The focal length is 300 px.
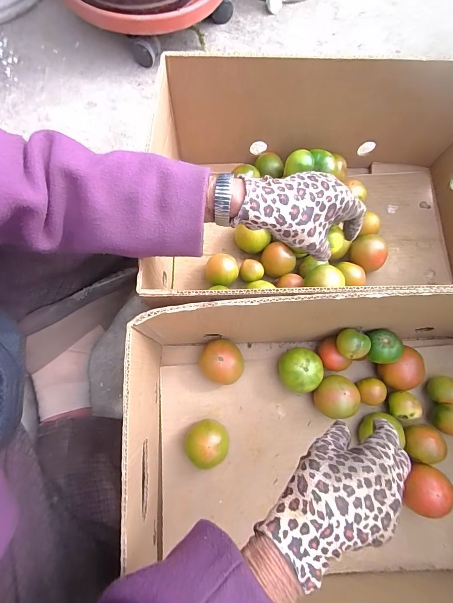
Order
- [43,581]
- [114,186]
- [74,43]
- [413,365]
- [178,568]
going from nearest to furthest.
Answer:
1. [178,568]
2. [114,186]
3. [43,581]
4. [413,365]
5. [74,43]

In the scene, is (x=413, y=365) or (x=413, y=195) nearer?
(x=413, y=365)

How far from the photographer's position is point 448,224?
0.59 m

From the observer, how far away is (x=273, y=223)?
277mm

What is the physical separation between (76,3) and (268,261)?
0.64 meters

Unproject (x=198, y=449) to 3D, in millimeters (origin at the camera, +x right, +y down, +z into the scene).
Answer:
(-38, 201, 410)

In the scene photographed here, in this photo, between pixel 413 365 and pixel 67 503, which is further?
pixel 413 365

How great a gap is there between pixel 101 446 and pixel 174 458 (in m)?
0.11

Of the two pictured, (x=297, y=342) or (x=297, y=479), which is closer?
(x=297, y=479)

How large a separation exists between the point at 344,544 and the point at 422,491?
262 mm

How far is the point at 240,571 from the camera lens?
0.21 metres

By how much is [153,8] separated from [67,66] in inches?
9.64

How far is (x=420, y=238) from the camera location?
558 mm

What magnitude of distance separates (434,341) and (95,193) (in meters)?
0.55

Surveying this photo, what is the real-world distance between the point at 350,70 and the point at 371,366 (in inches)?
17.13

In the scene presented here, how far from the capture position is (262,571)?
21.0 centimetres

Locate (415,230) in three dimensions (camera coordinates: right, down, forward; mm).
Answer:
(351, -132, 563)

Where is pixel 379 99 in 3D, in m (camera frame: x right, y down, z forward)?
(0.233, -0.308, 0.460)

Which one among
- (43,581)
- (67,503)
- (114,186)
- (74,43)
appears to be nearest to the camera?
(114,186)

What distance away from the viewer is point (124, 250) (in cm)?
28.9

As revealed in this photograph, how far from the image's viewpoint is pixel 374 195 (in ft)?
1.92

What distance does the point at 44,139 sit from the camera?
0.863 ft

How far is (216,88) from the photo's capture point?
45.1 cm
